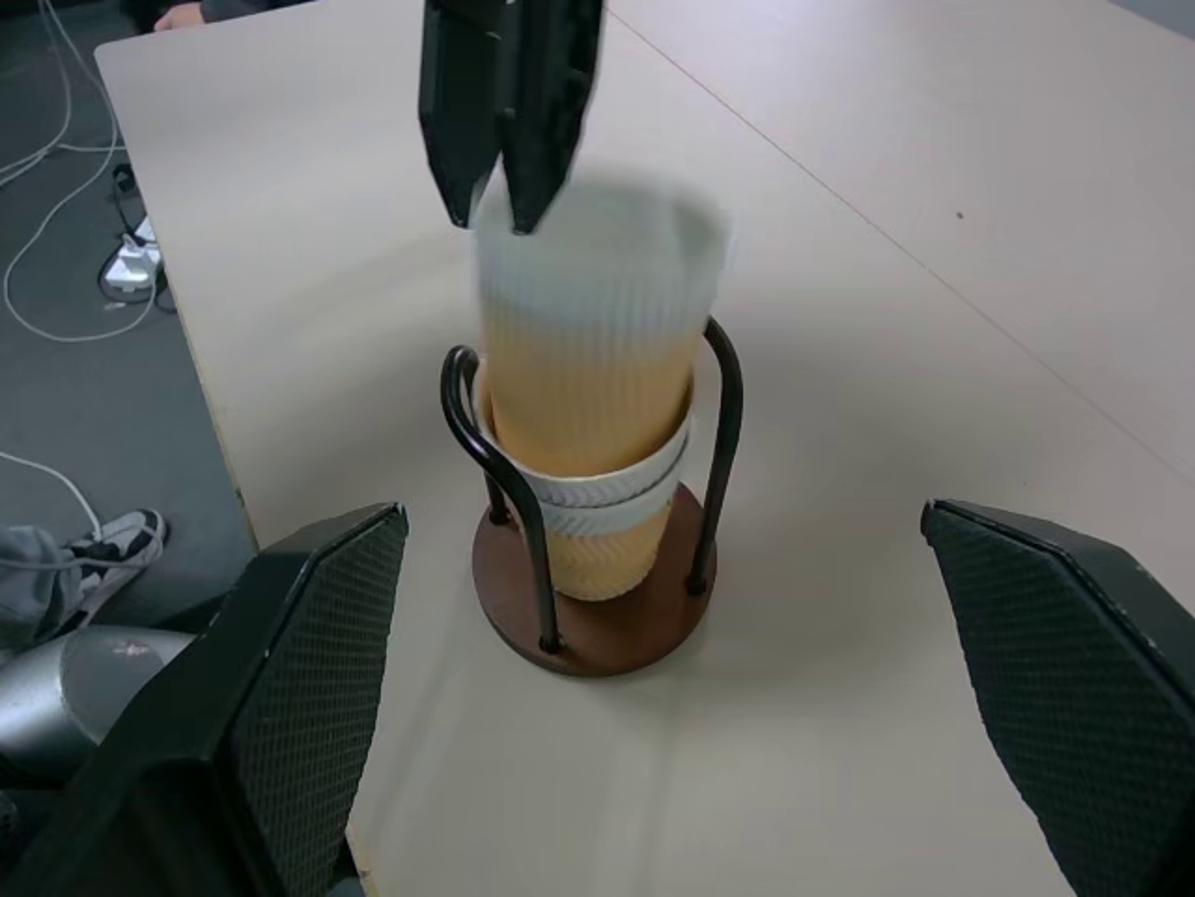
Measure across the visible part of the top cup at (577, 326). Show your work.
Physical span: about 5.8 cm
Edges: (482, 326), (702, 326)
Span in the image = 702 - 482 = 220 px
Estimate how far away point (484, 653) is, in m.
0.294
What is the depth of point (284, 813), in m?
0.064
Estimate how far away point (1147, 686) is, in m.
0.062
